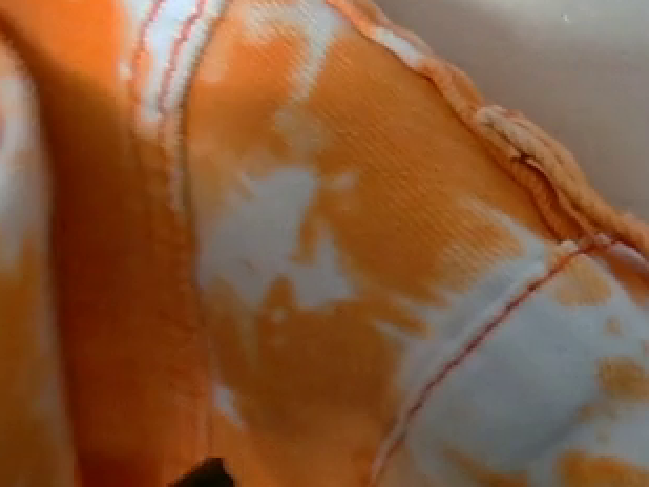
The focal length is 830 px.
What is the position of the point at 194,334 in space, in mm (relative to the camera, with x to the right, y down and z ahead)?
(-23, 16, 147)

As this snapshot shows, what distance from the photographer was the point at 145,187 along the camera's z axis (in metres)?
0.141

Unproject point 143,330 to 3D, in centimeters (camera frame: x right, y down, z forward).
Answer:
(-3.3, 1.6, 15.4)

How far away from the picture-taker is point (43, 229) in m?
0.146

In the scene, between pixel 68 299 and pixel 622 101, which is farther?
pixel 68 299

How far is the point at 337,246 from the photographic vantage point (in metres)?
0.121

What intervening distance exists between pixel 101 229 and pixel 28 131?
0.020 metres

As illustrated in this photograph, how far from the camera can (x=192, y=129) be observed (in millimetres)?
131

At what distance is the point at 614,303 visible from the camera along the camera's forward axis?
98mm

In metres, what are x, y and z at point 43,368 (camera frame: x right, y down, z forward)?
(-0.047, 0.021, 0.142)

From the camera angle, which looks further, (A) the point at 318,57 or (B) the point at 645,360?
(A) the point at 318,57

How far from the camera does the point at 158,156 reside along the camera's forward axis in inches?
5.38

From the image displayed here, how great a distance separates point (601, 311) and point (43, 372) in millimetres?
93

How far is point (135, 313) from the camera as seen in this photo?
6.05 inches

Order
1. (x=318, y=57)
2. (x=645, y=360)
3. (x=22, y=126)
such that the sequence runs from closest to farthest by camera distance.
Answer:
(x=645, y=360), (x=318, y=57), (x=22, y=126)

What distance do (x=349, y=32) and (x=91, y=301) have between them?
0.073 metres

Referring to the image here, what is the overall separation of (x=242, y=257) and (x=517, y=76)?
0.052 metres

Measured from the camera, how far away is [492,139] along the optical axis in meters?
0.111

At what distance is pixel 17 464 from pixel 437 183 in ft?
0.265

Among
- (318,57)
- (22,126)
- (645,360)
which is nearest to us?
(645,360)

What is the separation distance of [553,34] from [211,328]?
2.89 inches

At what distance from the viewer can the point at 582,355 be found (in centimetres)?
9.9

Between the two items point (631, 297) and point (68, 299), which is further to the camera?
point (68, 299)
